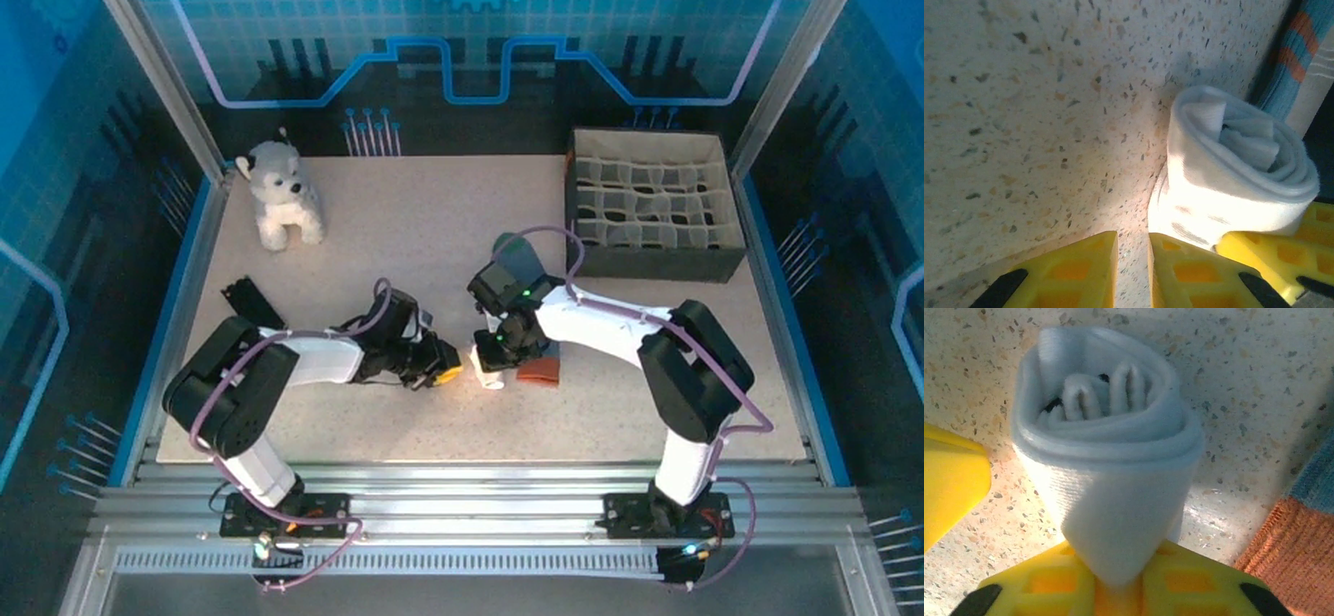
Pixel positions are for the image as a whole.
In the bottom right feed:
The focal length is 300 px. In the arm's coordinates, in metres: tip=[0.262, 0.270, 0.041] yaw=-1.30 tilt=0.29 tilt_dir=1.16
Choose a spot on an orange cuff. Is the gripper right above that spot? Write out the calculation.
Orange cuff: at (1305, 560)
Spot straight below the gripper: (1119, 552)
Error right in the picture ≈ 0.061 m
Error up in the picture ≈ -0.009 m
Picture right, in the arm's axes = (cos(yaw), sin(yaw)) = (cos(-1.30), sin(-1.30)) = (0.267, -0.964)
Picture up, in the arm's axes = (-sin(yaw), cos(yaw)) = (0.964, 0.267)
Move = error right × picture right + error up × picture up = 0.061 × (0.267, -0.964) + (-0.009) × (0.964, 0.267) = (0.008, -0.061) m
Goal = tip + move = (0.262, 0.270) + (0.008, -0.061) = (0.270, 0.209) m
Length of the move = √(0.008² + (-0.061)²) = 0.062 m
Lined up (within 0.02 m)? 0.062 ≥ 0.02, so no
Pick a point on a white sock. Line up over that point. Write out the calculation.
White sock: at (1105, 477)
Spot straight below the gripper: (1119, 552)
Error right in the picture ≈ 0.002 m
Error up in the picture ≈ 0.034 m
Picture right, in the arm's axes = (cos(yaw), sin(yaw)) = (cos(-1.30), sin(-1.30)) = (0.267, -0.964)
Picture up, in the arm's axes = (-sin(yaw), cos(yaw)) = (0.964, 0.267)
Move = error right × picture right + error up × picture up = 0.002 × (0.267, -0.964) + 0.034 × (0.964, 0.267) = (0.033, 0.007) m
Goal = tip + move = (0.262, 0.270) + (0.033, 0.007) = (0.295, 0.277) m
Length of the move = √(0.033² + 0.007²) = 0.034 m
Lined up before moving (within 0.02 m)? 0.034 ≥ 0.02, so no
